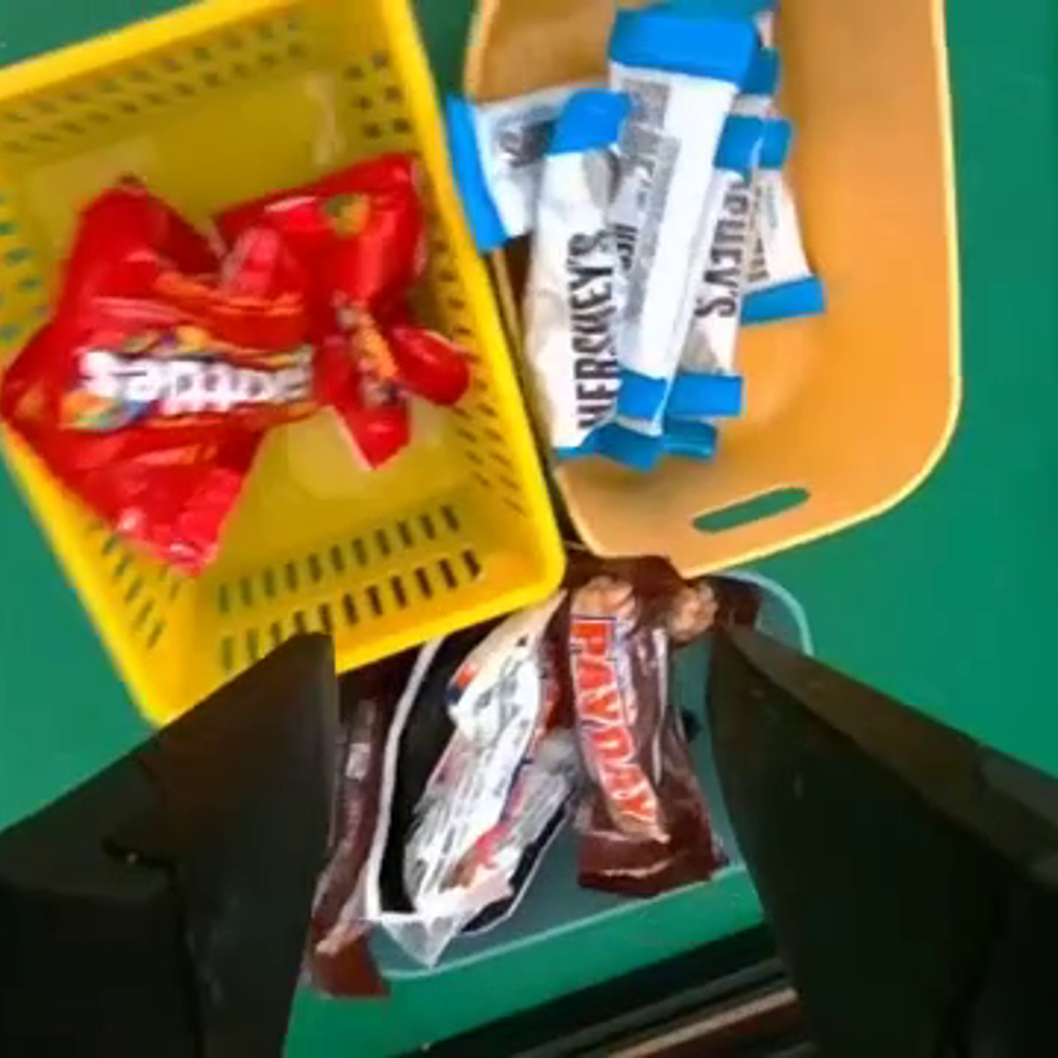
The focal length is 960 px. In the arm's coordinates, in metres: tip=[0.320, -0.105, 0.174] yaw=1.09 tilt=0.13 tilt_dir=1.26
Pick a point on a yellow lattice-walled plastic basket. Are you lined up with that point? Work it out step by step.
Yellow lattice-walled plastic basket: at (16, 154)
Going straight down, the gripper lands at: (392, 410)
Gap right in the picture ≈ -0.087 m
Gap up in the picture ≈ 0.063 m
Picture right, in the arm's axes = (cos(yaw), sin(yaw)) = (cos(1.09), sin(1.09)) = (0.462, 0.887)
Picture up, in the arm's axes = (-sin(yaw), cos(yaw)) = (-0.887, 0.462)
Move = gap right × picture right + gap up × picture up = -0.087 × (0.462, 0.887) + 0.063 × (-0.887, 0.462) = (-0.096, -0.048) m
Goal = tip + move = (0.320, -0.105) + (-0.096, -0.048) = (0.224, -0.153) m
Length of the move = √((-0.096)² + (-0.048)²) = 0.107 m
Lined up (within 0.02 m)? 0.107 ≥ 0.02, so no
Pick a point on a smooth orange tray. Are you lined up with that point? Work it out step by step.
Smooth orange tray: at (886, 324)
Going straight down, the gripper lands at: (392, 410)
Gap right in the picture ≈ 0.132 m
Gap up in the picture ≈ 0.021 m
Picture right, in the arm's axes = (cos(yaw), sin(yaw)) = (cos(1.09), sin(1.09)) = (0.462, 0.887)
Picture up, in the arm's axes = (-sin(yaw), cos(yaw)) = (-0.887, 0.462)
Move = gap right × picture right + gap up × picture up = 0.132 × (0.462, 0.887) + 0.021 × (-0.887, 0.462) = (0.042, 0.127) m
Goal = tip + move = (0.320, -0.105) + (0.042, 0.127) = (0.362, 0.022) m
Length of the move = √(0.042² + 0.127²) = 0.134 m
Lined up (within 0.02 m)? 0.134 ≥ 0.02, so no
